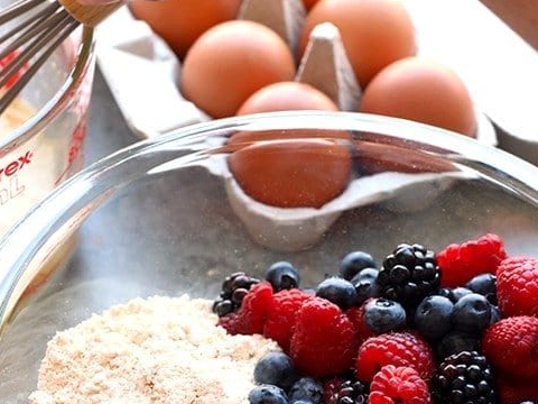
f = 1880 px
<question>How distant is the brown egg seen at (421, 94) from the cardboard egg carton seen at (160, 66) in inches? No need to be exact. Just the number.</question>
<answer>4</answer>
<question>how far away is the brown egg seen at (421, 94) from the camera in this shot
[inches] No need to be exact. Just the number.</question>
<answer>28</answer>
